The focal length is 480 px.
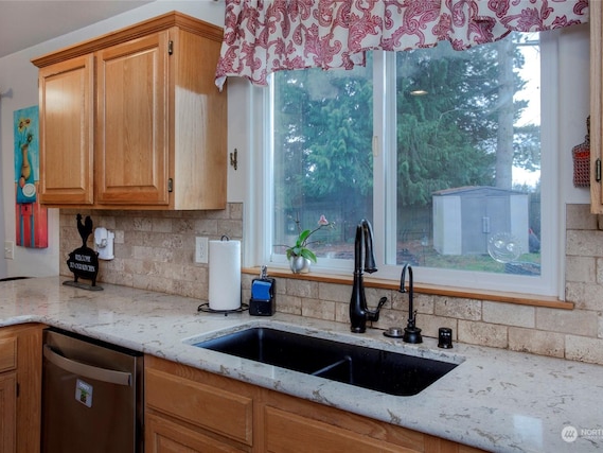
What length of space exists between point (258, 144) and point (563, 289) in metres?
1.34

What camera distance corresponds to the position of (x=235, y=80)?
7.18 feet

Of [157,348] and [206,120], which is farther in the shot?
[206,120]

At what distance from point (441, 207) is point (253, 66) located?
37.1 inches

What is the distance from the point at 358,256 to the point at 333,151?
524 millimetres

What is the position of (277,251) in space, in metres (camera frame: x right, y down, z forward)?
(-0.11, 0.12, 2.18)

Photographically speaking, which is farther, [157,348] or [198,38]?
[198,38]

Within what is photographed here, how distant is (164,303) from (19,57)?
2352mm

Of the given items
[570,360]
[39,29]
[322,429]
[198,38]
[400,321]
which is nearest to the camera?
[322,429]

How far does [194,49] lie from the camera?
6.76 feet

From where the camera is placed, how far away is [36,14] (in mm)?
2705

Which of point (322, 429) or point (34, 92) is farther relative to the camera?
point (34, 92)

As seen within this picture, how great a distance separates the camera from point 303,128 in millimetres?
2090

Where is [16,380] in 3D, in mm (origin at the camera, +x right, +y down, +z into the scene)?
(-1166, 628, 1961)

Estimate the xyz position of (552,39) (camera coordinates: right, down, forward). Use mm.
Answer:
(764, -568, 1461)

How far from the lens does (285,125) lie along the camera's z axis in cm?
214

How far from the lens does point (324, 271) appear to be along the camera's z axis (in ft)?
6.52

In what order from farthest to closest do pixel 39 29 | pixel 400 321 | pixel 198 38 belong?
pixel 39 29 → pixel 198 38 → pixel 400 321

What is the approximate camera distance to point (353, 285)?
1738 mm

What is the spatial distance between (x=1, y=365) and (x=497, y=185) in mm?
1992

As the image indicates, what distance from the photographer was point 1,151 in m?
3.60

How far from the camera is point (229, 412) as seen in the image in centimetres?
137

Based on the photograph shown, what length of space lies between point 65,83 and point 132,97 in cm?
58
